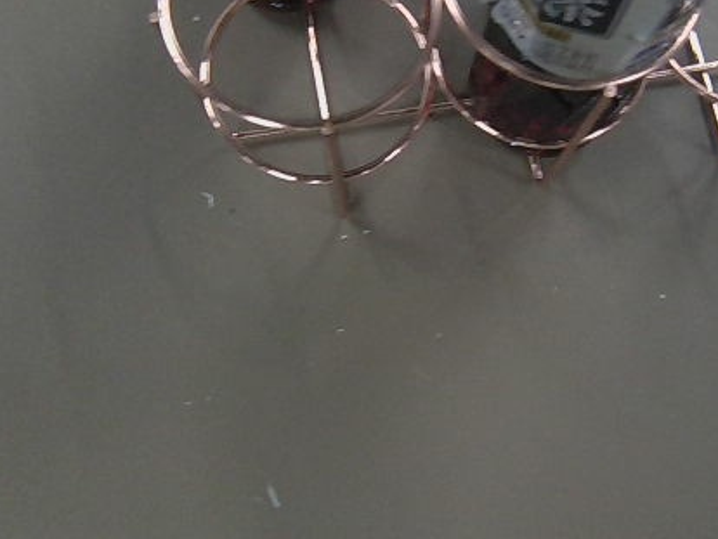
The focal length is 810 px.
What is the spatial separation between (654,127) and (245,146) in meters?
0.188

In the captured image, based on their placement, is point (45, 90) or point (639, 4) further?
point (45, 90)

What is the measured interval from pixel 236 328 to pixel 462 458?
0.360 feet

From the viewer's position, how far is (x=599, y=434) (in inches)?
13.34

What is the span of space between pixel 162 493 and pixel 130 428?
0.096 feet

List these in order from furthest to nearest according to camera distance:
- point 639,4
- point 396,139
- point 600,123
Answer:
point 396,139, point 600,123, point 639,4

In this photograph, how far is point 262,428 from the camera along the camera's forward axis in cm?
34.4

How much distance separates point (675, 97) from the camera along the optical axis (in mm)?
364

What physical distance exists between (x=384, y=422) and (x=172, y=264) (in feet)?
0.372

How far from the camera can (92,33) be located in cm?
37.8

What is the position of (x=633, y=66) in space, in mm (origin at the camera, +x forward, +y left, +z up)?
(242, -85, 63)

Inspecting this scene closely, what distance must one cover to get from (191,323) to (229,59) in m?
0.122

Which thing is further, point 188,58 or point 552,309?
point 188,58

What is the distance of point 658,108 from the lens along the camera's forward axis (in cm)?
36.4

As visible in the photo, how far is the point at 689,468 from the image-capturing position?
1.099ft

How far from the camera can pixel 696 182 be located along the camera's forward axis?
35.7 centimetres

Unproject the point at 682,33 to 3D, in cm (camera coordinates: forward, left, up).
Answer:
(23.1, -9.7, 7.1)

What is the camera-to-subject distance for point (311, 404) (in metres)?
0.345

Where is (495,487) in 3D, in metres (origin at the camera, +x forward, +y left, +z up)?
(0.337, -0.057, -0.091)

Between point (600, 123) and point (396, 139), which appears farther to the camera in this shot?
point (396, 139)

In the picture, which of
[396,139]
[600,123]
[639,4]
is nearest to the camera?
[639,4]

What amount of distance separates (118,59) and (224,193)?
0.266ft

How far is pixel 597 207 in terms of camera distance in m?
0.356
